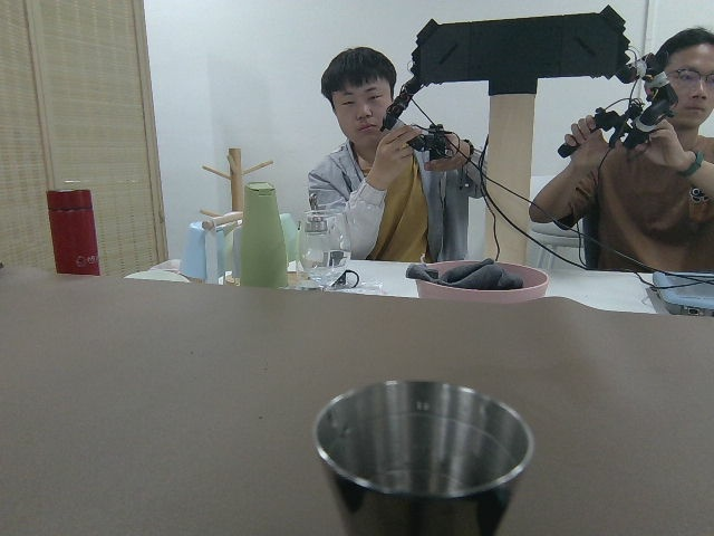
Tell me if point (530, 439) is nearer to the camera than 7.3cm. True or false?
False.
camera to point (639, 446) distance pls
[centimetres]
Roughly 31.1cm.
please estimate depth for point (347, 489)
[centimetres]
I'd say 9.7cm.
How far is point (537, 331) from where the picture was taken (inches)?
Around 20.2in.
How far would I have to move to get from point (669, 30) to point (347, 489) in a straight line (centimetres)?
Looks like 261.0cm.
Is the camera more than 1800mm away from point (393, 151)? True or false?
False.
